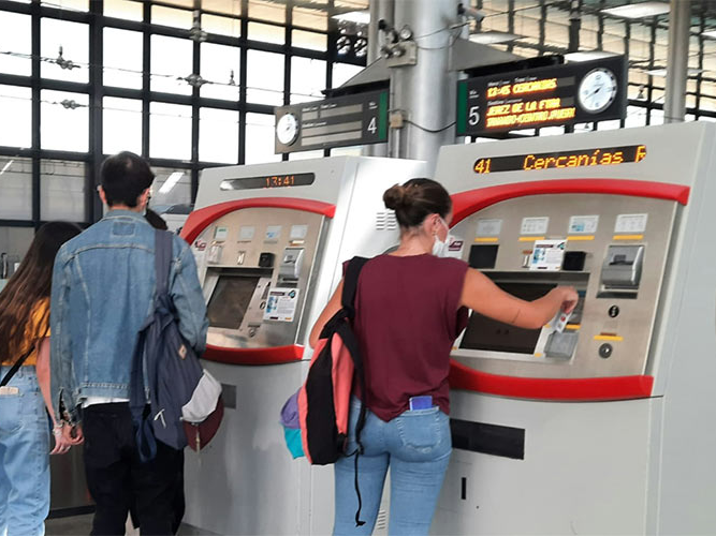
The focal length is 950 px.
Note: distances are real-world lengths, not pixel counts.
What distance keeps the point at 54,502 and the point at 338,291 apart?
2.55 metres

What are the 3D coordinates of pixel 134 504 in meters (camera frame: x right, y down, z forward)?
(-0.74, 0.78, 3.11)

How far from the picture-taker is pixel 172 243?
290cm

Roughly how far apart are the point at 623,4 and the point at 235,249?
10000mm

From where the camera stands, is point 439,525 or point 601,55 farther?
point 601,55

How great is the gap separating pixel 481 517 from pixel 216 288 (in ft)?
5.50

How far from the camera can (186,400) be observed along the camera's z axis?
2888mm

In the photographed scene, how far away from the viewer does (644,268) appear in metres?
2.65

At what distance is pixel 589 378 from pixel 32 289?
1.82m

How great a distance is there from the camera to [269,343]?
12.1ft

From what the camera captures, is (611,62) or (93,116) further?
(93,116)

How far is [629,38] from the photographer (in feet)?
46.1

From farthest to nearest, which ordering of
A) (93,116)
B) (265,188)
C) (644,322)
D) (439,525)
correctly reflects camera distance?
(93,116), (265,188), (439,525), (644,322)

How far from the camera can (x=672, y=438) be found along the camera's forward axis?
261 cm

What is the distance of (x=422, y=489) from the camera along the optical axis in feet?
8.49

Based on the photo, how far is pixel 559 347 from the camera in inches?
109

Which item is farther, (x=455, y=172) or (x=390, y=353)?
(x=455, y=172)

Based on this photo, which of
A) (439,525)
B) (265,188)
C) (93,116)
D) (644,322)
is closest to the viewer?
(644,322)

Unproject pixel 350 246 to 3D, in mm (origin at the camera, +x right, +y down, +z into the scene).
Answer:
(-29, -85, 3650)

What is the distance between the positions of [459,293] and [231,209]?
1.82 meters

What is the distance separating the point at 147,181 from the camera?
9.58 feet

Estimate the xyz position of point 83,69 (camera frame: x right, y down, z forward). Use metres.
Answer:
(-3.97, -2.88, 13.64)

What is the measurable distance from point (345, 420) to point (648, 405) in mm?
822
